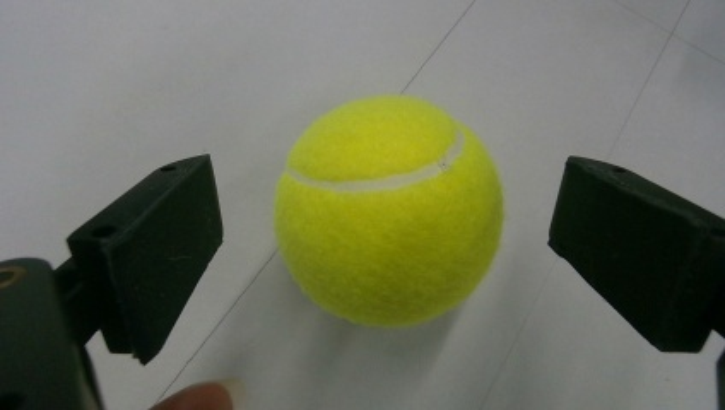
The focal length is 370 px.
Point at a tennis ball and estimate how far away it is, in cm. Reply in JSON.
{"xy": [389, 210], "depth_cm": 8.1}
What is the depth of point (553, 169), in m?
0.162
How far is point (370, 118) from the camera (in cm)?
9.0
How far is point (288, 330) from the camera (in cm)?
13.0
